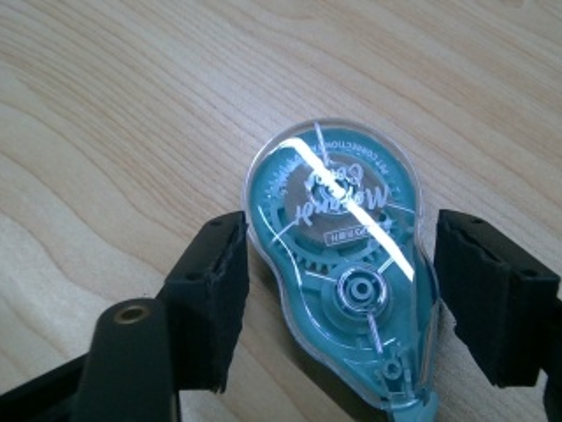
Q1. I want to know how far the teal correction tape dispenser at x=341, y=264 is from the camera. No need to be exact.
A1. Approximately 10 centimeters.

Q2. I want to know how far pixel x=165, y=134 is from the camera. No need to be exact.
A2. Approximately 13 centimeters.

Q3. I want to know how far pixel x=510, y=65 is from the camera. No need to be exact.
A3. Approximately 14 centimeters.

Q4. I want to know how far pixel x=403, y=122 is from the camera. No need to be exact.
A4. Approximately 13 centimeters.

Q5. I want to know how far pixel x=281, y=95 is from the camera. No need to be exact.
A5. Approximately 14 centimeters.

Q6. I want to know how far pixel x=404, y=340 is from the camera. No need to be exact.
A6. Approximately 9 centimeters.

